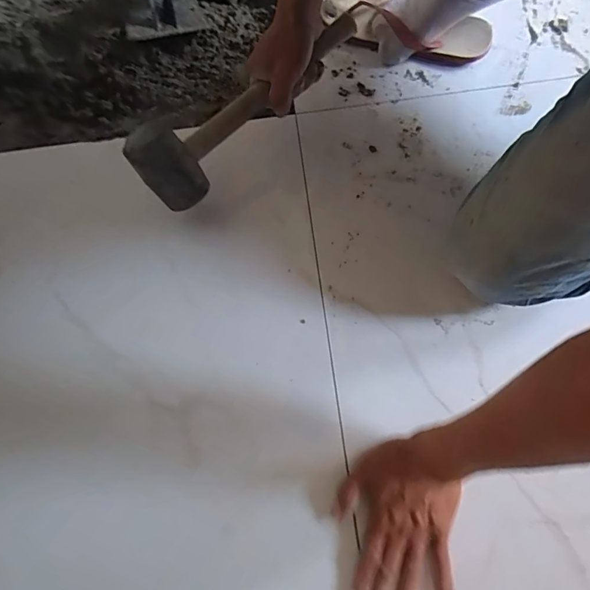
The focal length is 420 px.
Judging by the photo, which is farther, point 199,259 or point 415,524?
point 199,259

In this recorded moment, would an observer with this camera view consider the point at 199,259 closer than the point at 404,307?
No

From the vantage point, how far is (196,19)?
617 millimetres

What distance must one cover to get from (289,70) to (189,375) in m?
0.360

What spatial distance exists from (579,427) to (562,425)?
1.1 centimetres

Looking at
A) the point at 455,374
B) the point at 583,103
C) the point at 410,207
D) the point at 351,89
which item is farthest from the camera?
the point at 351,89

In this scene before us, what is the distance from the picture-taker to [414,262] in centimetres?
50.2

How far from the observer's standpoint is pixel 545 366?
30.9 centimetres

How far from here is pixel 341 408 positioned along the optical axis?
1.502 feet

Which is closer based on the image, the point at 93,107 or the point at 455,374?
the point at 455,374

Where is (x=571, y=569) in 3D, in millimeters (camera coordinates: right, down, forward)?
(260, 257, 405)

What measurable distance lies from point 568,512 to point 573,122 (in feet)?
1.215

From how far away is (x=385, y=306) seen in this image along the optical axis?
1.603 feet

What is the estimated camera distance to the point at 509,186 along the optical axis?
386 millimetres

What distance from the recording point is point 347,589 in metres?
0.405

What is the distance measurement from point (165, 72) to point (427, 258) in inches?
18.88

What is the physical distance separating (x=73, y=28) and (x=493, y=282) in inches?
27.08

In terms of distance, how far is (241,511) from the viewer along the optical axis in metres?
0.440

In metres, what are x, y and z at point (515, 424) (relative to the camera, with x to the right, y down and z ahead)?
(0.161, 0.094, 0.311)

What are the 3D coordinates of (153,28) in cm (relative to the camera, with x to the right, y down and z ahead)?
(-20.5, -38.5, 59.8)

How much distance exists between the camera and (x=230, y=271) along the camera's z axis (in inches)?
22.54

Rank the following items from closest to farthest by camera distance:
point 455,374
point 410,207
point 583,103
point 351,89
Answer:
point 583,103, point 455,374, point 410,207, point 351,89

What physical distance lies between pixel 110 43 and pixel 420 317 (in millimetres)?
586
